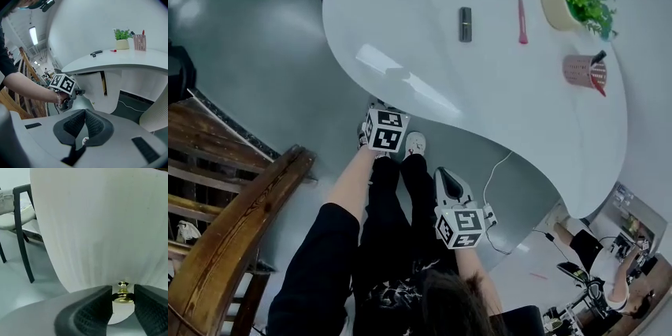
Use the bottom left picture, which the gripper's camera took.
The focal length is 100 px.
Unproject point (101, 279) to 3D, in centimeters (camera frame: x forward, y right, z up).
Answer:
(11.7, 2.0, -3.3)

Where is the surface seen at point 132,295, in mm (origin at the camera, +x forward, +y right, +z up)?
(102, 52, -52)

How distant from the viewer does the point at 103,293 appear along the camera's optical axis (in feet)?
0.321

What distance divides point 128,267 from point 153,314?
50 mm

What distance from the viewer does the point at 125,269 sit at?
0.317 ft

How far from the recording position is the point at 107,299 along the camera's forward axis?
0.105 metres

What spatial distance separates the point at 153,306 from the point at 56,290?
0.801 m

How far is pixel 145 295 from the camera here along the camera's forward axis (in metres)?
0.080

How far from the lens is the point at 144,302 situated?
84 millimetres

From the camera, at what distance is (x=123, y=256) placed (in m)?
0.088

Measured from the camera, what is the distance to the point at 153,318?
6.7 cm

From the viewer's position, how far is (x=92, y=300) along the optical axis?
8.6 centimetres

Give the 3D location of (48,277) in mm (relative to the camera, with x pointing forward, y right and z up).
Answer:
(874, -295, -209)

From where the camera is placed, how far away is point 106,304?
0.339ft
